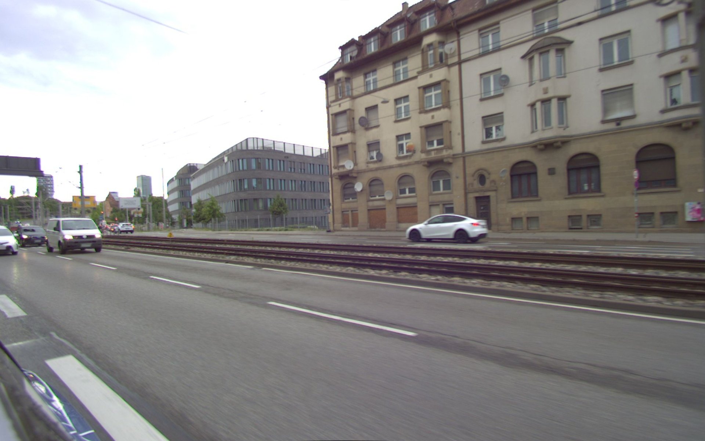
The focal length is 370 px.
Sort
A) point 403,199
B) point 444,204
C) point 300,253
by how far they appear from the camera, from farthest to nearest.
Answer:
point 403,199 → point 444,204 → point 300,253

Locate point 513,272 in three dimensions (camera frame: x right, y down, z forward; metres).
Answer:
(4.18, 1.30, 9.17)

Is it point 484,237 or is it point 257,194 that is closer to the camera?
point 484,237

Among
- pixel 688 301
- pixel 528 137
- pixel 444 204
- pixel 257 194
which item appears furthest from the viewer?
pixel 257 194

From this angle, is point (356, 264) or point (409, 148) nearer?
point (356, 264)

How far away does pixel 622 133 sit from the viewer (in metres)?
22.2

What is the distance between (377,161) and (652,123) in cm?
1966

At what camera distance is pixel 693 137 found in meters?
20.2

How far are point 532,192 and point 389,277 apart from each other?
2099cm

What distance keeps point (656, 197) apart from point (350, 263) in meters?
20.1

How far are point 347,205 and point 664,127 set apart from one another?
2431 centimetres

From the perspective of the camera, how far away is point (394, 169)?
32922 millimetres

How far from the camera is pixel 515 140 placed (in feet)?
85.8

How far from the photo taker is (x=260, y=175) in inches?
2662

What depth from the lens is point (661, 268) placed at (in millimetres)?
9213

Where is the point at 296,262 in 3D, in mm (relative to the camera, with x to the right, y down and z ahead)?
(-1780, 1473, 12940)

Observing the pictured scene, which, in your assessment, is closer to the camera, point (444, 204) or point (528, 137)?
point (528, 137)

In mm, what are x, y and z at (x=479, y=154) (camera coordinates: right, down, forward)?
(10070, -4819, 27893)

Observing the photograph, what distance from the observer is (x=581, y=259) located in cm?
1034

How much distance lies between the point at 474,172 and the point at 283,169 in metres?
49.3

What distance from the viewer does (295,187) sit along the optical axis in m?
73.7

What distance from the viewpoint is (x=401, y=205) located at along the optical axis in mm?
32513

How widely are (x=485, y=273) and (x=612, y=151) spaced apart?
1895 cm
